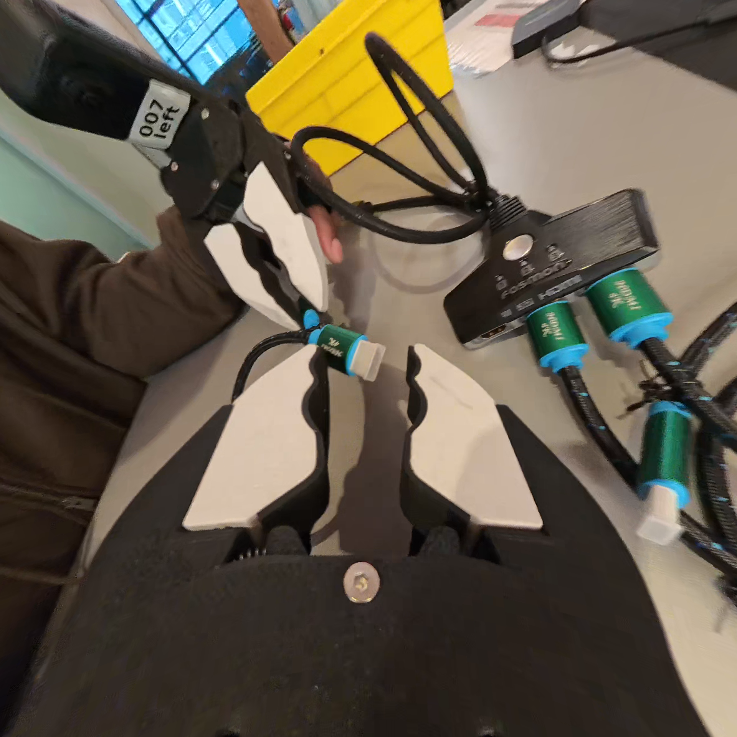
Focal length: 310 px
### Say the depth of the surface at (119, 136). Roughly is fine. Write numbers in words.
seventeen centimetres

### the surface at (22, 665) vs the yellow bin at (351, 75), which is further away
the yellow bin at (351, 75)

### Depth of the surface at (632, 139) from the viewer? Roughly is fine. Write numbers in words.
twenty centimetres

### Seen from the camera, which is farther off, the surface at (440, 26) or the surface at (597, 425)?
the surface at (440, 26)

